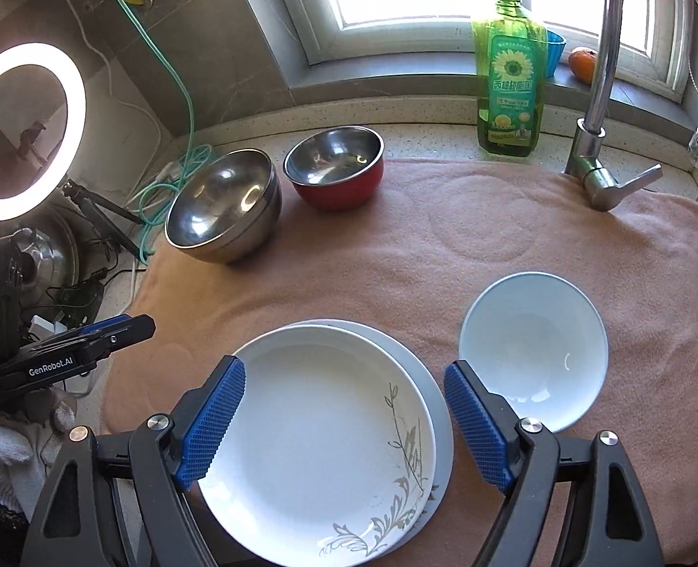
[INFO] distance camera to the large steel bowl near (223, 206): 33.2 centimeters
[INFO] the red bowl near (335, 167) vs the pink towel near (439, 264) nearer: the pink towel
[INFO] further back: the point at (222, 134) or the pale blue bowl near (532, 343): the point at (222, 134)
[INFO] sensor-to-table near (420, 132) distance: 42.1 centimeters
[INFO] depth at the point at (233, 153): 32.7 centimeters
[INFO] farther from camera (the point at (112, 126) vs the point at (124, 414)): the point at (112, 126)
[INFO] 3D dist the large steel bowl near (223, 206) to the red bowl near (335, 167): 14.1 centimeters
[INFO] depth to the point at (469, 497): 17.0 centimeters
